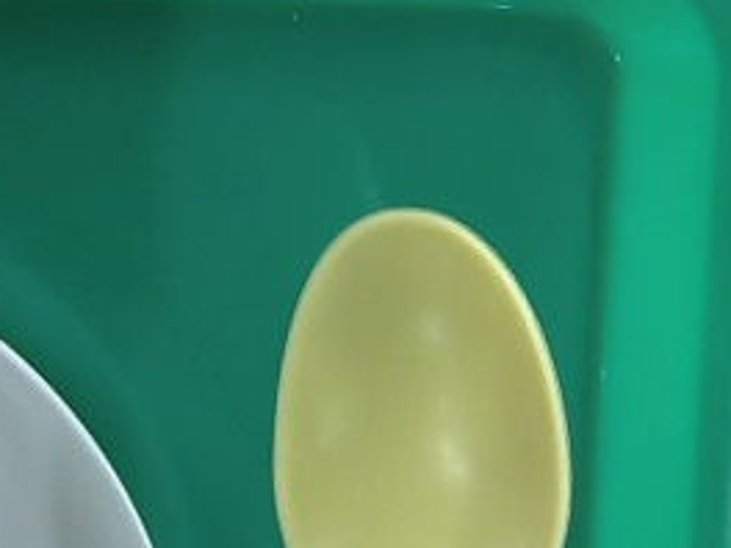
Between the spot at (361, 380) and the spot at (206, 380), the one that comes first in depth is the spot at (361, 380).
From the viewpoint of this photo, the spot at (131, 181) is 221 millimeters away.
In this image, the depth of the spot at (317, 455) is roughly 150 millimeters.
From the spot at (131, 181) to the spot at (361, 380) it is 86 millimeters.
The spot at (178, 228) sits 224 millimeters from the camera.
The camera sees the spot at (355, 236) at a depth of 155 millimeters.
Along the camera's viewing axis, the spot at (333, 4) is 218 millimeters out.
